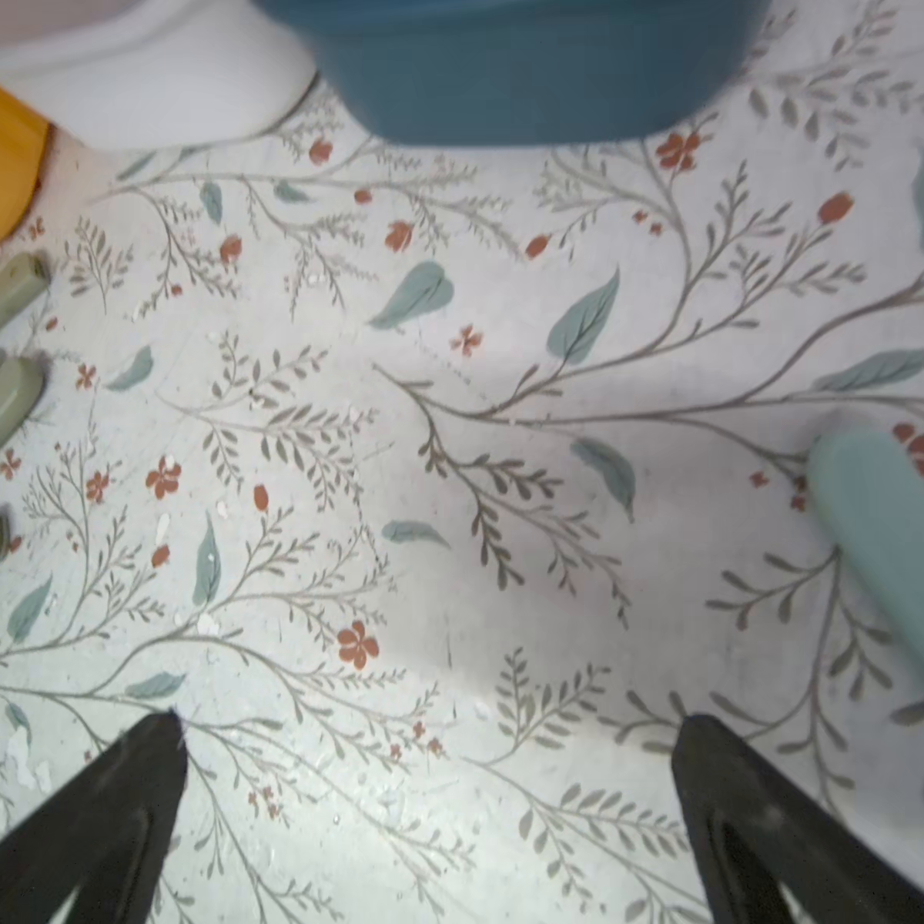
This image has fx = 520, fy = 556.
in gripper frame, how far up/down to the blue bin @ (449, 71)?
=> up: 11.2 cm
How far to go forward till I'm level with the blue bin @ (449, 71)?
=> approximately 11.0 cm
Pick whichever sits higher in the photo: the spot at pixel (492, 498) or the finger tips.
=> the spot at pixel (492, 498)
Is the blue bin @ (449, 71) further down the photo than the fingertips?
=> no
